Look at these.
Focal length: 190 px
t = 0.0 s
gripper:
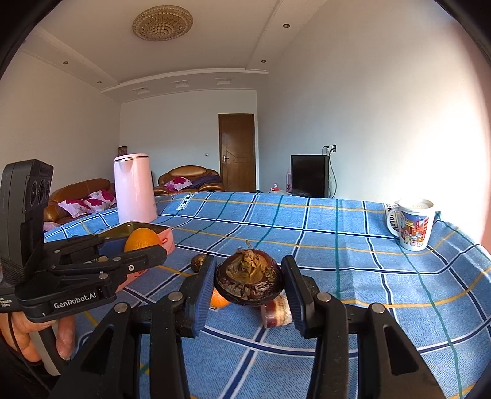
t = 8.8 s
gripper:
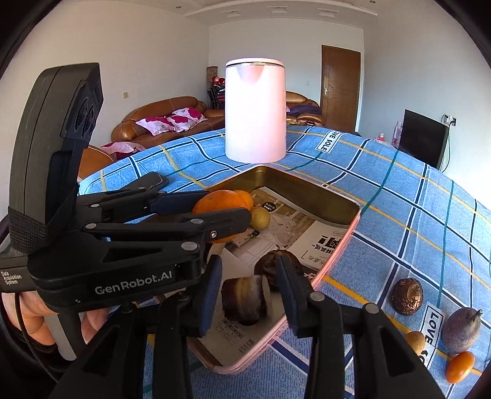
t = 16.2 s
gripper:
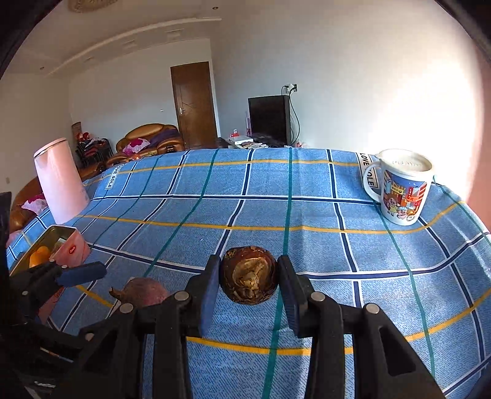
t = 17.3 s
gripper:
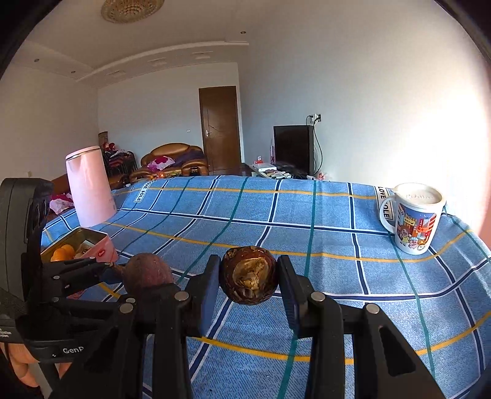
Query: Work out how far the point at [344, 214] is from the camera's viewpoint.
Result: approximately 32.1 centimeters
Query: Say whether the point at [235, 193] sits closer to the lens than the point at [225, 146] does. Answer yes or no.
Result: yes
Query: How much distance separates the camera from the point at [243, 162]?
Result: approximately 456.7 centimeters
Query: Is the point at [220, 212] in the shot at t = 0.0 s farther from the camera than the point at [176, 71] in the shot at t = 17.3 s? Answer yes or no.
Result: no
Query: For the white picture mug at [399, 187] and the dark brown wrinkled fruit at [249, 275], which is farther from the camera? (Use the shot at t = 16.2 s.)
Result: the white picture mug
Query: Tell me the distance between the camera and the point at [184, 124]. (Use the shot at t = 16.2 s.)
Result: approximately 382.9 centimeters
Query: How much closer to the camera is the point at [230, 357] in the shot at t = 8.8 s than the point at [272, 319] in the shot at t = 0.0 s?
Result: 5.5 centimeters
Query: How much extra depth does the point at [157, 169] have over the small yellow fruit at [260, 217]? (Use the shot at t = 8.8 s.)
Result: approximately 14.8 centimeters
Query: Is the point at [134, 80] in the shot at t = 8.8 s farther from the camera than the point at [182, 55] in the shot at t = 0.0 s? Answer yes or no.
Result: no
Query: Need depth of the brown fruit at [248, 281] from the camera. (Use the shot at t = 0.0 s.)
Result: approximately 10.0 centimeters
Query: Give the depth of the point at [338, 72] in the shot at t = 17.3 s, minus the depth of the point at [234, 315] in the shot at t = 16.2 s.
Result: 88.6 centimeters
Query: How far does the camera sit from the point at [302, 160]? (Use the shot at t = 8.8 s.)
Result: approximately 38.3 centimeters
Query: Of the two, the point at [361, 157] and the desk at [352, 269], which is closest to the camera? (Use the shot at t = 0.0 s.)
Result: the desk at [352, 269]
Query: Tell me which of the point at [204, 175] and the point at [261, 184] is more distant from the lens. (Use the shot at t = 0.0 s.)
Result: the point at [261, 184]
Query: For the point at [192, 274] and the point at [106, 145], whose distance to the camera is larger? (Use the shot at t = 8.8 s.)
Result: the point at [106, 145]
